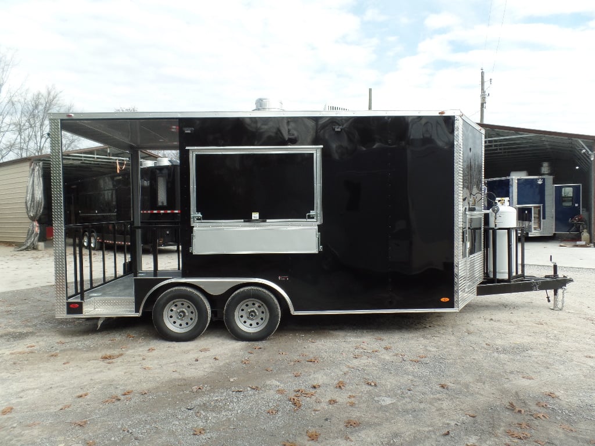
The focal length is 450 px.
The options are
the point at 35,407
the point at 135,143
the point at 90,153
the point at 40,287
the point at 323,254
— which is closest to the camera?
the point at 35,407

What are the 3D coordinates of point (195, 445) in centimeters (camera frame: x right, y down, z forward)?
(-72, 156, 316)

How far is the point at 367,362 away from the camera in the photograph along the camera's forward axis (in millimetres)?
4691

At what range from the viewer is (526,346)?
203 inches

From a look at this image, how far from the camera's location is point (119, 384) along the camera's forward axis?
13.8 feet

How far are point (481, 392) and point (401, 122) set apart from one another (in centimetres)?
304

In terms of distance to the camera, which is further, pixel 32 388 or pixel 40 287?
pixel 40 287

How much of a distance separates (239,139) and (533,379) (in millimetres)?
3936

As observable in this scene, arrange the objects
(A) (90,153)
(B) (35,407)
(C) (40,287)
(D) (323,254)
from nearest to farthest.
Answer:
(B) (35,407)
(D) (323,254)
(C) (40,287)
(A) (90,153)

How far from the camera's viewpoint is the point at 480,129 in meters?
6.52

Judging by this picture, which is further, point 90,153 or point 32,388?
point 90,153

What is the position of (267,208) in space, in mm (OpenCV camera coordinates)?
(-352, -167, 5285)

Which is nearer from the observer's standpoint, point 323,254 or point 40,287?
point 323,254

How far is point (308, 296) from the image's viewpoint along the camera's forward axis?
5.32 m

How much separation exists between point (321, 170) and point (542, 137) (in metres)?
15.4

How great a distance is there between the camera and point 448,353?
4.94 m

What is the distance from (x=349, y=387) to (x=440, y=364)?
1146mm

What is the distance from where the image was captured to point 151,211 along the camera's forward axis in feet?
47.0

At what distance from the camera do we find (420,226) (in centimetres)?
534

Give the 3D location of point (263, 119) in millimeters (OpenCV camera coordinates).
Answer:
(-398, -1208, 5266)

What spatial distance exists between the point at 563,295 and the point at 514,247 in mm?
1048

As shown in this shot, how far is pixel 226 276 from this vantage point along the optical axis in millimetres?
5320

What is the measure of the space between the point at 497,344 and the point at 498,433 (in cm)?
219
